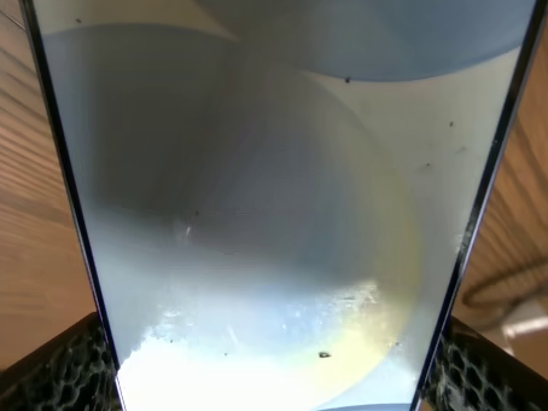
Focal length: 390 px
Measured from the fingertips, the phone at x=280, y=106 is 5.6 centimeters away.
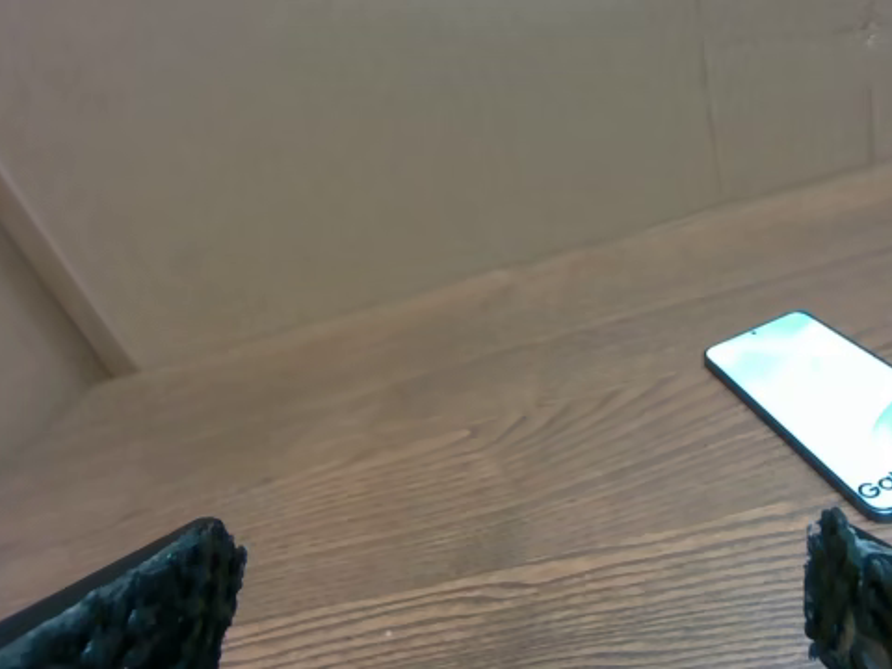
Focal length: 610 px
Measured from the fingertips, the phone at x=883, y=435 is 26.4 centimeters away.
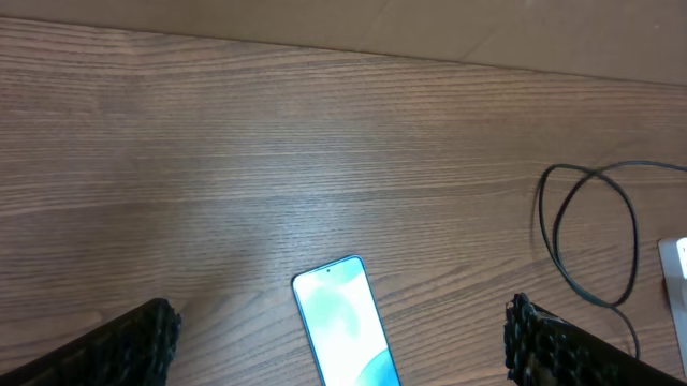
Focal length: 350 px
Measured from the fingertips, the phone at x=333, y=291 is 25.9 centimeters away.
